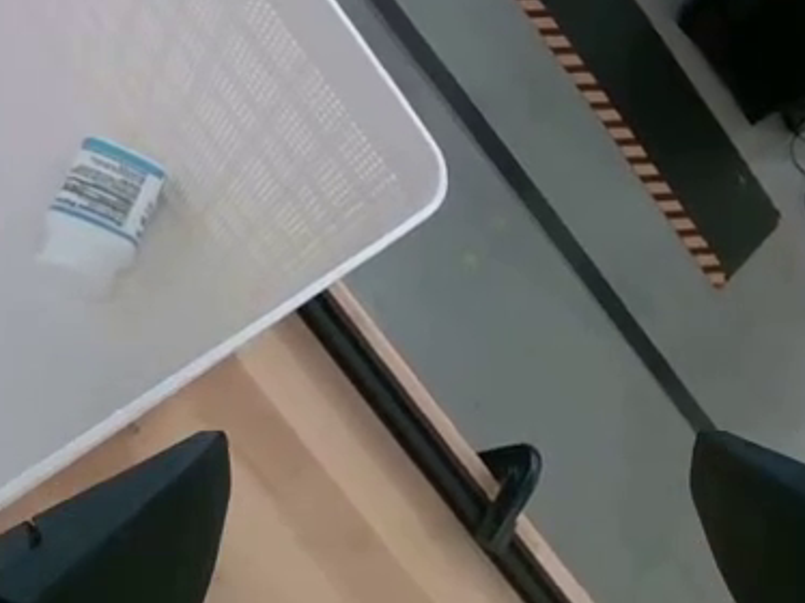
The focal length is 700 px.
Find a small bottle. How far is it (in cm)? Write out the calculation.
Location: (104, 203)
Edge pixels: (74, 273), (127, 148)
Size in pixels = √((127 - 74)² + (273 - 148)²) = 136 px
Real size ≈ 7.7 cm
Depth = focal length × real size / size in pixels = 700 × 7.7 / 136 = 39.6 cm
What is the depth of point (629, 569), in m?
1.600
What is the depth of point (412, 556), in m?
0.464
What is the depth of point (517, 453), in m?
0.489
